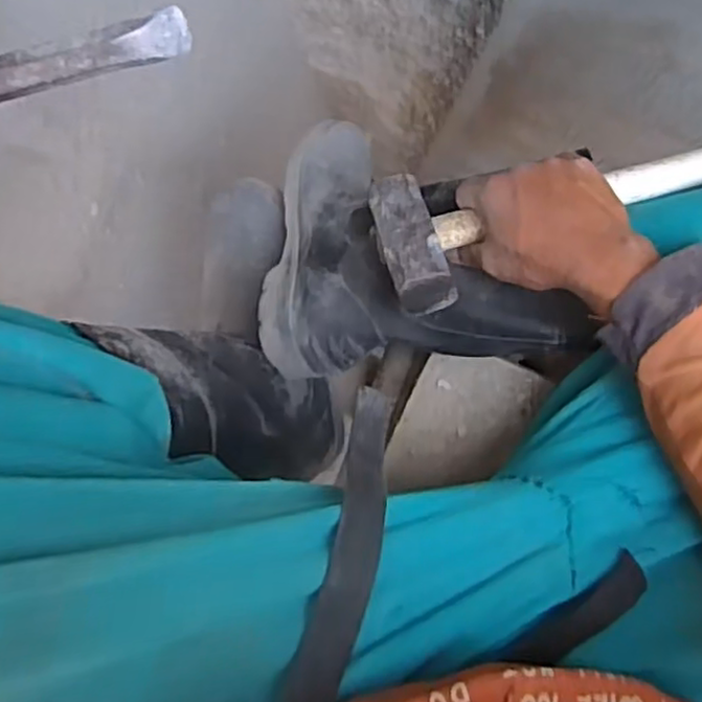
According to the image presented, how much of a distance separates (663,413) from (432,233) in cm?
18.8

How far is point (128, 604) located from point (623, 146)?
91.9 cm

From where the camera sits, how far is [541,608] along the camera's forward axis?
14.79 inches

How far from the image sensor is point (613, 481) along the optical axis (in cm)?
40.8

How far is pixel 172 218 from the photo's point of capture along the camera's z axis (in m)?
0.88

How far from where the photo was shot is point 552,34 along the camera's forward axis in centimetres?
77.2

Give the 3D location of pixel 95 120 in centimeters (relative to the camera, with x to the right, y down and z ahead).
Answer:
(-20.0, -19.0, 59.7)

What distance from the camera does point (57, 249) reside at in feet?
2.10

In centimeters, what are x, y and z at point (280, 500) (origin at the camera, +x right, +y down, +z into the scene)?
(-2.9, 6.5, 35.6)

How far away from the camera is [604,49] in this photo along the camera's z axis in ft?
2.46

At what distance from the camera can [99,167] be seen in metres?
0.65

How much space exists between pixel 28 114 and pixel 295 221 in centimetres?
20.2

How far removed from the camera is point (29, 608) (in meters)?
0.29

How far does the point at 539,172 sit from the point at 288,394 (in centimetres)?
25.1

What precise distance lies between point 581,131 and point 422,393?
2.186 feet

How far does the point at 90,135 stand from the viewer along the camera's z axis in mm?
601

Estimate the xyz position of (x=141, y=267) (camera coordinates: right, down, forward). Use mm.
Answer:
(-227, -102, 853)
